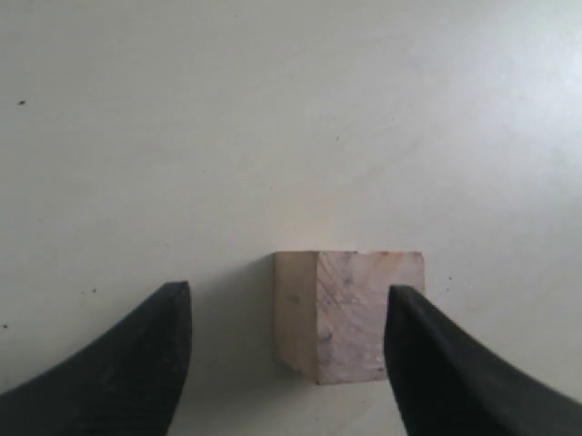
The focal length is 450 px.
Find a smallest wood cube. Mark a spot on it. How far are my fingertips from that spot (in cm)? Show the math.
Where the fingertips would meet: pixel (295, 317), depth ≈ 12.0 cm
Smallest wood cube: pixel (330, 292), depth ≈ 13.9 cm
Forward = object depth - fingertip depth = 13.9 - 12.0 = 1.9 cm
Right of the fingertips ≈ 1.1 cm
Down from the fingertips ≈ -0.2 cm
Distance = √(forward² + right² + down²) = √(1.9² + 1.1² + (-0.2)²) = 2.2 cm
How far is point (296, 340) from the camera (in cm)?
14.9
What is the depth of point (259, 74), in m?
0.182
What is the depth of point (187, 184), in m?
0.165
